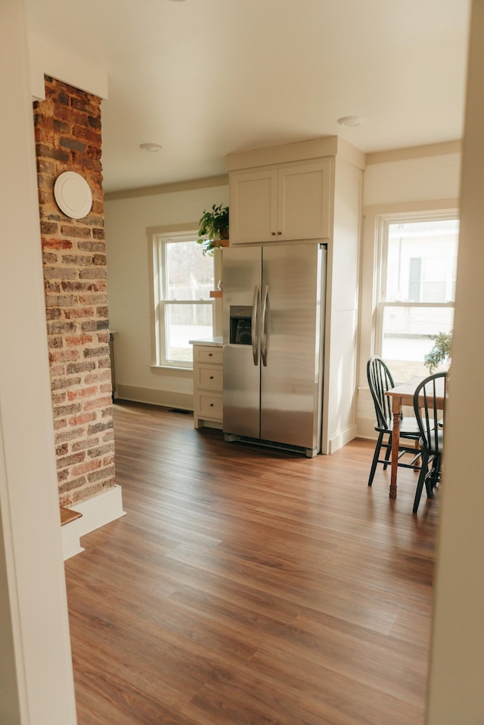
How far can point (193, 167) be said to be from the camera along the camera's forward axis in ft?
16.2

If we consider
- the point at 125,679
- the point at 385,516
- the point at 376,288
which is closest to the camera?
the point at 125,679

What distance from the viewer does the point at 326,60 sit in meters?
2.61

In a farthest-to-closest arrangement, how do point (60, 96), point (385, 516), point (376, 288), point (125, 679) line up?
point (376, 288) > point (385, 516) > point (60, 96) > point (125, 679)

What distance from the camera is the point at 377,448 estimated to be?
3.48 m

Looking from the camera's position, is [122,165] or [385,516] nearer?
[385,516]

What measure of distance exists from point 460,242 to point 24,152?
940 mm

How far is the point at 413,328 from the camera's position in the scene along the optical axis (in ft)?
14.7

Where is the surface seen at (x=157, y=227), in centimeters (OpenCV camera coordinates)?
(-99, -159, 586)

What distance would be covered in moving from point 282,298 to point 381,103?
5.10 feet

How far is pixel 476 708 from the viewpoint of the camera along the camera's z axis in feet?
2.48

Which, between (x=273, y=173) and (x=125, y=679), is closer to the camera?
(x=125, y=679)

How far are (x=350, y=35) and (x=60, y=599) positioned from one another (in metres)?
2.61

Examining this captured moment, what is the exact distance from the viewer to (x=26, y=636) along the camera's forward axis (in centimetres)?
117

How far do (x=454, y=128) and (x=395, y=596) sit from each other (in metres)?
3.29

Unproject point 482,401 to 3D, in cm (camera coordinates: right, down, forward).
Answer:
(34, 5, 69)

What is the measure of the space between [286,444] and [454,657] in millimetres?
3624

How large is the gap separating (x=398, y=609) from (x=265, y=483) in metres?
1.54

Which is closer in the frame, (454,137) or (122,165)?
(454,137)

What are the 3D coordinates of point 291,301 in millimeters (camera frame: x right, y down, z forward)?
(405, -498, 4062)

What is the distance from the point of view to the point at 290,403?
4195 mm

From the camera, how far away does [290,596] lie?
89.7 inches

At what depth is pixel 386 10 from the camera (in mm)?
2156
